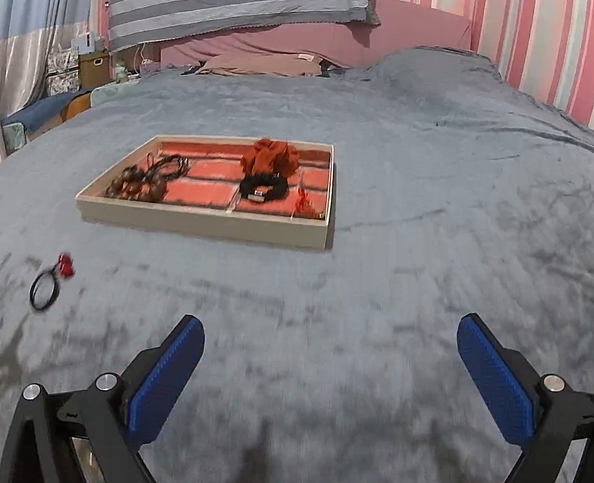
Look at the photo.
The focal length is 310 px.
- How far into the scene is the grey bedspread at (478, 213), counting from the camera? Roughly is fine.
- 37 centimetres
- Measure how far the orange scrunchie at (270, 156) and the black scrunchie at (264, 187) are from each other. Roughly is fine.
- 5 centimetres
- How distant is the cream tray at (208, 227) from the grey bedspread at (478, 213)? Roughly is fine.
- 34 centimetres
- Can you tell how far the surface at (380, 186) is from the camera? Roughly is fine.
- 45 centimetres
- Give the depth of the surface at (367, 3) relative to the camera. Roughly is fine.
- 129 centimetres
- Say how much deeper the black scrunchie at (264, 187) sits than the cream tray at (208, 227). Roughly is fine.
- 10 centimetres
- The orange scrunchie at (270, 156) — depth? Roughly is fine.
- 43 centimetres
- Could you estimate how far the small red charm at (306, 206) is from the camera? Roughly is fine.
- 39 centimetres
